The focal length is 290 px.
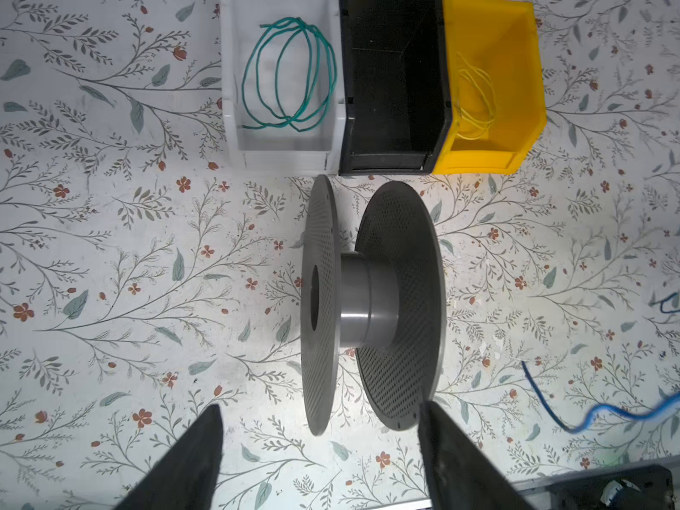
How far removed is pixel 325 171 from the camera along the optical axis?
333 mm

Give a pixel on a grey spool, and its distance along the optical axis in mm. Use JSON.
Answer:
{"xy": [358, 304], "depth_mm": 218}

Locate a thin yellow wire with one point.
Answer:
[487,121]

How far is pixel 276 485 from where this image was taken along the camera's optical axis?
331mm

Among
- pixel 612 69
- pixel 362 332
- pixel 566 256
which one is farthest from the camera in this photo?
pixel 612 69

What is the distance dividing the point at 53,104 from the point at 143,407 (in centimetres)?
33.3

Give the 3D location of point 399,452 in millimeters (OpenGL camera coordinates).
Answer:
(74, -234, -368)

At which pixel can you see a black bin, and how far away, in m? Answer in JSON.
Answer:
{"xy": [385, 162], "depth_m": 0.347}

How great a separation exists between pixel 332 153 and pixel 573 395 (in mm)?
463

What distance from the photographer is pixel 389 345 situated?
236 millimetres

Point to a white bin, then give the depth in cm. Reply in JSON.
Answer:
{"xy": [230, 111], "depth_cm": 27.0}

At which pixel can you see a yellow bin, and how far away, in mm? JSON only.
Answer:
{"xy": [526, 66], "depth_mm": 365}

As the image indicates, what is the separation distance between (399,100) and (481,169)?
5.44 inches

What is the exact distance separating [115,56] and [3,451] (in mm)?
417

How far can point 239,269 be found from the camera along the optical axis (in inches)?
13.23

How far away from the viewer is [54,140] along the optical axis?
298mm

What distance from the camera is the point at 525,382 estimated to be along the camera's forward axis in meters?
0.415

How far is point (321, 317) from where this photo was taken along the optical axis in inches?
7.88

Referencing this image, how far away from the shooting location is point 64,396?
0.938ft

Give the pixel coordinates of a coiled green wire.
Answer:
[288, 119]

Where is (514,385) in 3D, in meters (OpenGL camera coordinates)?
(0.239, -0.168, -0.412)

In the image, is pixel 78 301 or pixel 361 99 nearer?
pixel 78 301

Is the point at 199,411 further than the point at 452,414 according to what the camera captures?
No
